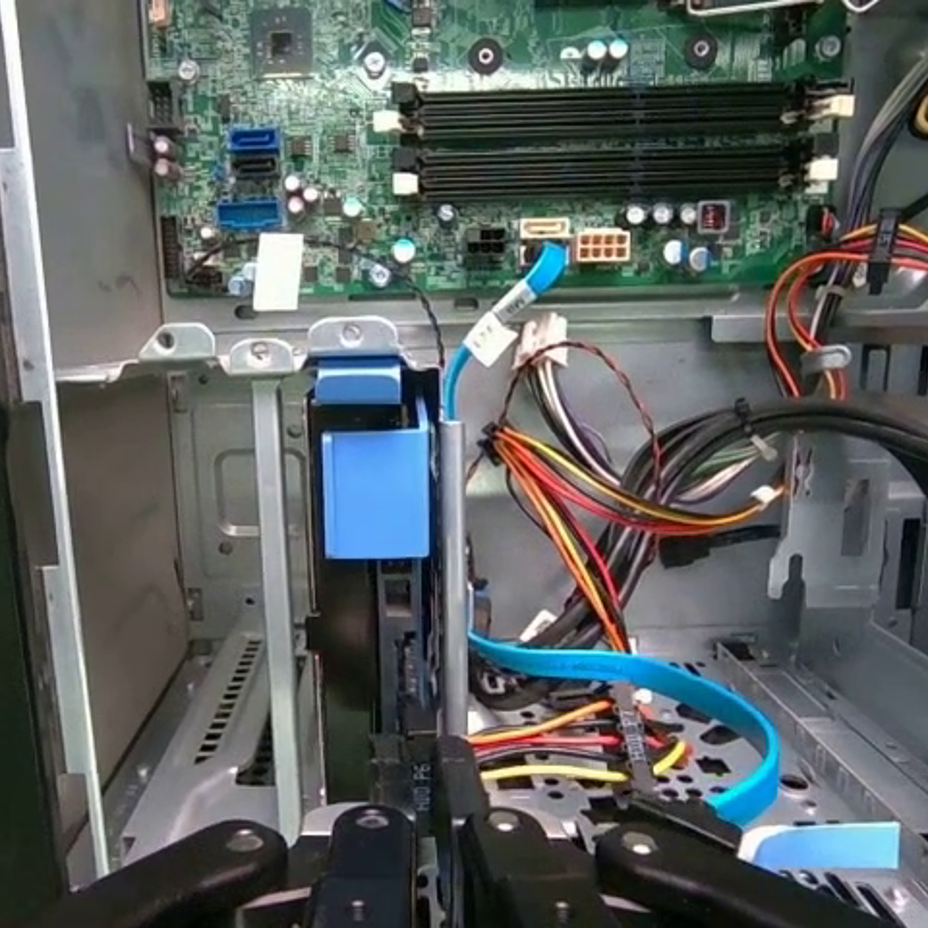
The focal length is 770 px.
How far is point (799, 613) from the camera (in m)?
0.309
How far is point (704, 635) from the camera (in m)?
0.321
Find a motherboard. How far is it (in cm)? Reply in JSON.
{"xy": [434, 140], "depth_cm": 26.6}
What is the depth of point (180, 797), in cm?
19.8
